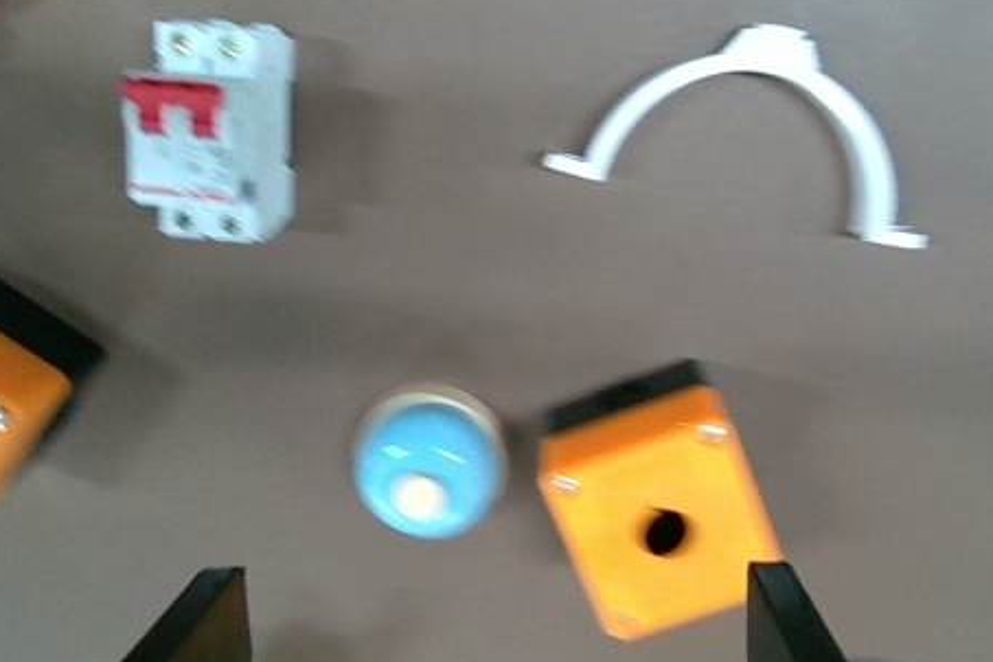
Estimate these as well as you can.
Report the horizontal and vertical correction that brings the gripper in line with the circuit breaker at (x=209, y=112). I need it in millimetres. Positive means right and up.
-102, 98
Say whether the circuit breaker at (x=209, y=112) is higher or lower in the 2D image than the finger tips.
higher
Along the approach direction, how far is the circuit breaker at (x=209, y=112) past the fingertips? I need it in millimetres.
129
